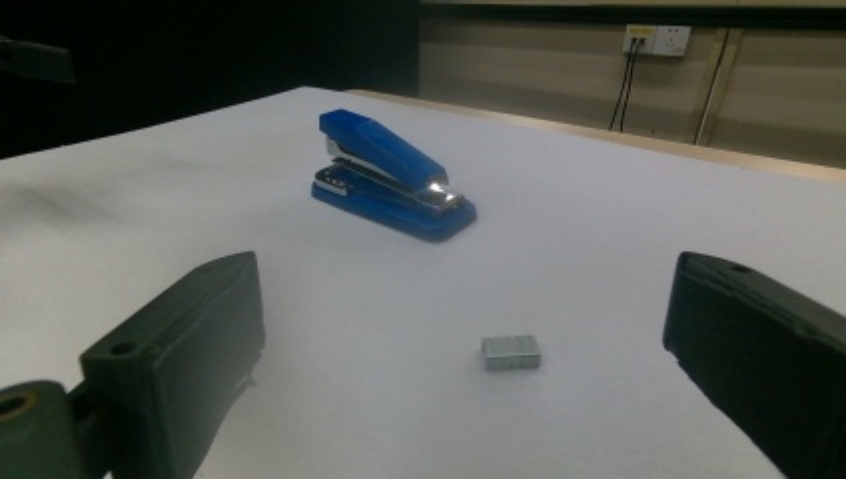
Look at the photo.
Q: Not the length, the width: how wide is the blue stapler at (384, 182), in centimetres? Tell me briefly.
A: The estimated width of the blue stapler at (384, 182) is 5.7 centimetres.
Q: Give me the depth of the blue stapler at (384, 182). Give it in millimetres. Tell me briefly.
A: The blue stapler at (384, 182) lies at roughly 308 millimetres from the camera.
